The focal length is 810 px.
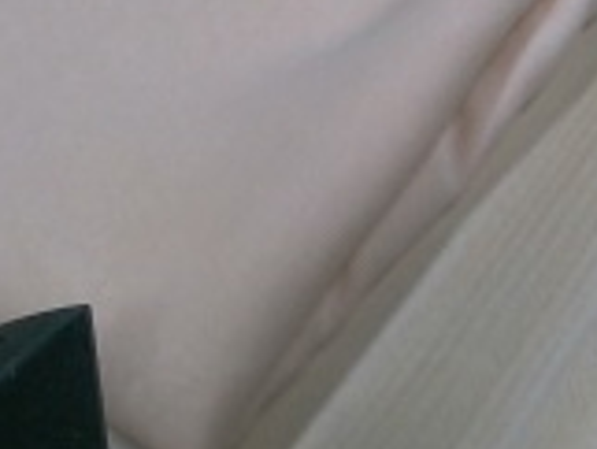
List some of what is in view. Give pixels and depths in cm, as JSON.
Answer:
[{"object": "folded garment", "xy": [64, 72], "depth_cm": 17.1}]

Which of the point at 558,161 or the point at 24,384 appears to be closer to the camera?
the point at 24,384

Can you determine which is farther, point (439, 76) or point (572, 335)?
point (439, 76)

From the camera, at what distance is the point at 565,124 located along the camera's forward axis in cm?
15.3

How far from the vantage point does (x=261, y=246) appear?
0.461 feet

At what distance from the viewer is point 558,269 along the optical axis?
0.136 metres

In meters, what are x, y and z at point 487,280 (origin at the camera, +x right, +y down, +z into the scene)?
(0.033, 0.010, 0.136)

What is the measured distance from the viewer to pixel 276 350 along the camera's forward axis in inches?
5.12

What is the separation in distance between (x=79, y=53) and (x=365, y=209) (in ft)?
0.228

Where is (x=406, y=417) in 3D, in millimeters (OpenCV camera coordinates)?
(17, 30, 124)

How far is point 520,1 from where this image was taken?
0.172 metres

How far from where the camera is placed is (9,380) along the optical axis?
73 mm

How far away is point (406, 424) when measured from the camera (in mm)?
123

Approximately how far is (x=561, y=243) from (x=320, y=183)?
0.045 meters

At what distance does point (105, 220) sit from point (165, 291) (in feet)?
0.067

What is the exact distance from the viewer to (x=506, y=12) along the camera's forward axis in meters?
0.170

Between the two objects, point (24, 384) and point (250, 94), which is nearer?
point (24, 384)
